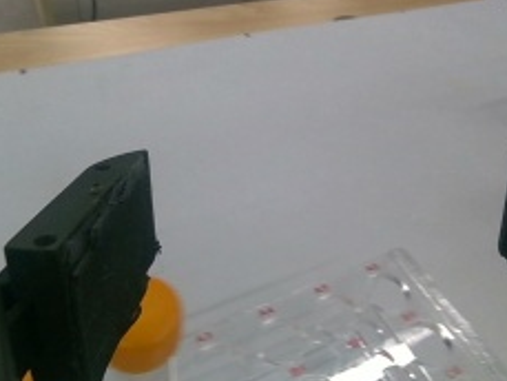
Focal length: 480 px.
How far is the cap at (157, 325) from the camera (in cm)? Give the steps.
Actual size ≈ 2.2 cm
Edge pixels: (134, 373), (174, 291)
Apparent size = √((174 − 134)² + (373 − 291)²) = 91 px
Distance from the camera = focal length × actual size / apparent size = 480 × 2.2 / 91 = 11.6 cm
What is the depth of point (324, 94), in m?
0.41
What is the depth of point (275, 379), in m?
0.16
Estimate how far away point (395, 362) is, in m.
0.17
